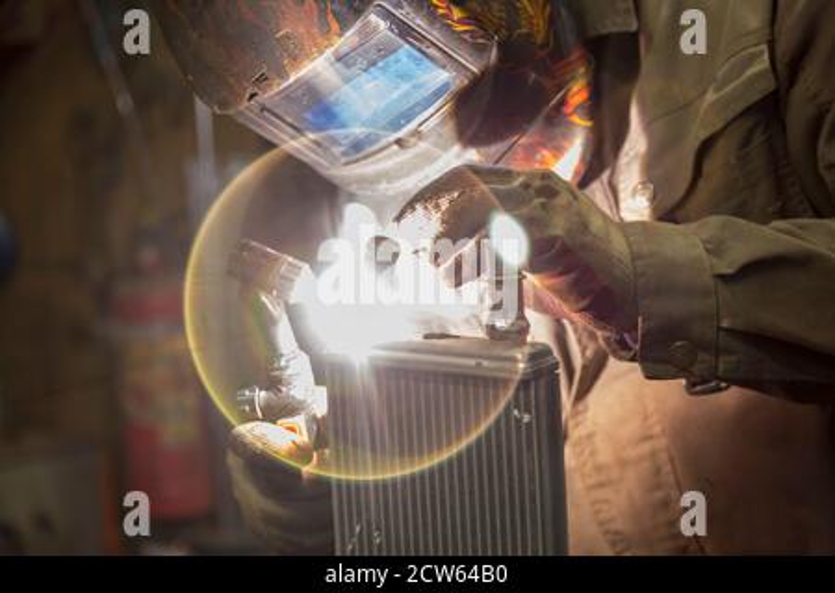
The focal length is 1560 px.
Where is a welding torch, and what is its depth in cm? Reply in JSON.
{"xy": [277, 343], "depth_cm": 122.0}
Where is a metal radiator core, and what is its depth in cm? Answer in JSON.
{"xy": [438, 421], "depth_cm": 110.2}
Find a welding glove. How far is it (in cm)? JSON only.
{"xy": [555, 238], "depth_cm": 106.4}
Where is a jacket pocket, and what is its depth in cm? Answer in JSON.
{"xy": [706, 125], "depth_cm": 120.9}
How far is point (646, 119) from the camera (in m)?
1.255
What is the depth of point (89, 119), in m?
2.439
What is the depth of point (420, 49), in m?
1.183
